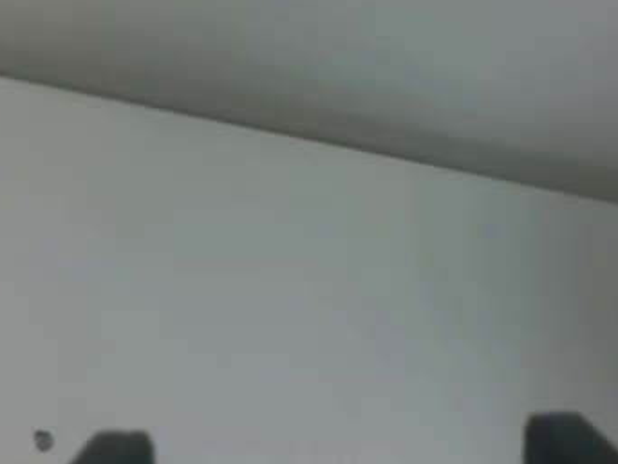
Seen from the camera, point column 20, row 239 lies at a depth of 60 cm.
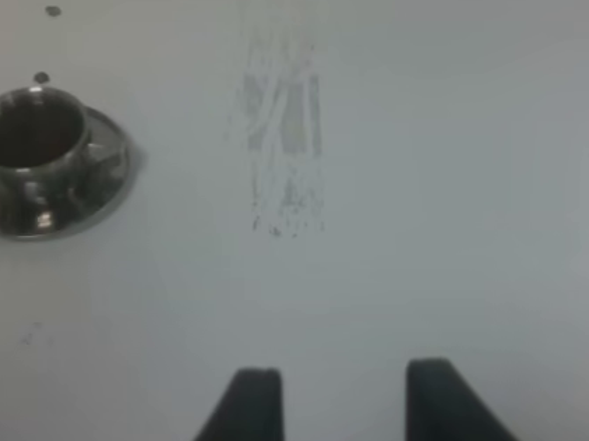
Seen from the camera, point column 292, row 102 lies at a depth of 49 cm.
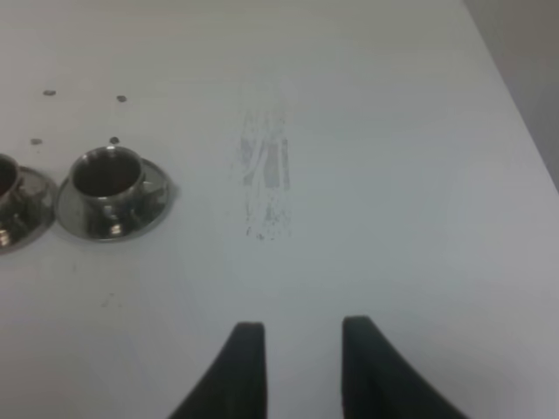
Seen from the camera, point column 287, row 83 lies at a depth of 57 cm.
